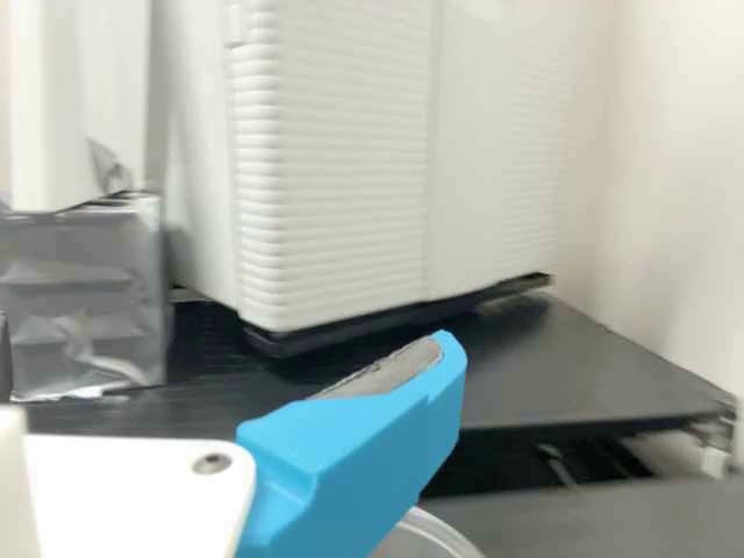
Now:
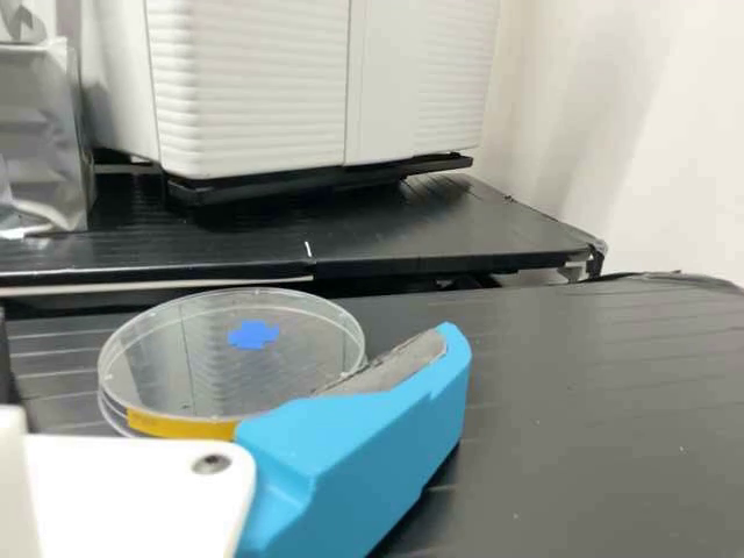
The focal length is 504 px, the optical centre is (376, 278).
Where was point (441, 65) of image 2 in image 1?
[521, 192]
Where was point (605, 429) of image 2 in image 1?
out of view
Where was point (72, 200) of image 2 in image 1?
[151, 354]
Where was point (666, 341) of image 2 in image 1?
out of view
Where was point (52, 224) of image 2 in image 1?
[129, 380]
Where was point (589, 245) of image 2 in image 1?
[718, 403]
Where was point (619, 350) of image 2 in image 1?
out of view
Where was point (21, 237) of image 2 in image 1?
[97, 396]
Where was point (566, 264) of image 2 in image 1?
[693, 425]
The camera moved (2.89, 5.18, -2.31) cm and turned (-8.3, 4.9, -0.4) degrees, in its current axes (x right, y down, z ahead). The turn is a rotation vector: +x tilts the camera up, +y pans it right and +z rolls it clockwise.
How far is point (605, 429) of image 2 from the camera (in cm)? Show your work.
In image 1: out of view, so can't triangulate
Depth ~ 16.2 cm
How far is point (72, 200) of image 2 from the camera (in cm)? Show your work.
In image 1: (151, 354)
Lens distortion: small
Corrected for the turn = (151, 354) rotated by (8.3, -4.9, 0.4) degrees = (100, 280)
Disparity in y = 280 - 200 = 80 px
Pixels from centre = 280 - 278 = 2 px
Depth = (focal length * move down - pixels from centre * move ahead) / disparity = (504 * 5.18 - 2 * (-2.31)) / 80 = (2610.72 - (-4.62)) / 80 = 2615.34 / 80 = 32.7 cm
